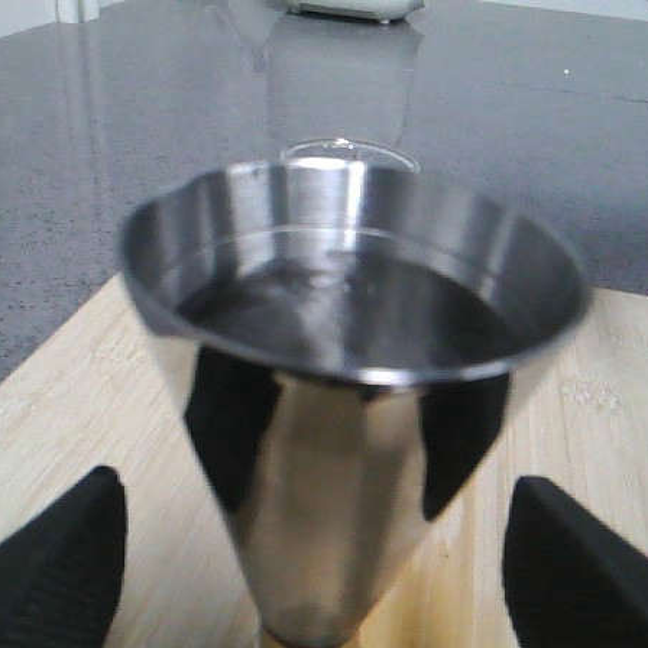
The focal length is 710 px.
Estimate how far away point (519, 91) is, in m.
0.70
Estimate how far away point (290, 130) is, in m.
0.53
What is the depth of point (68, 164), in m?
0.44
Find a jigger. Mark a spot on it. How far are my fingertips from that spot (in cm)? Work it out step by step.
Where the fingertips would meet: at (319, 520), depth ≈ 11.6 cm
Jigger: at (352, 318), depth ≈ 8.8 cm
Forward = object depth − fingertip depth = 8.8 − 11.6 = -2.8 cm
Right of the fingertips ≈ 0.4 cm
Down from the fingertips ≈ -3.3 cm
Straight-line distance = √(forward² + right² + down²) = √((-2.8)² + 0.4² + (-3.3)²) = 4.3 cm
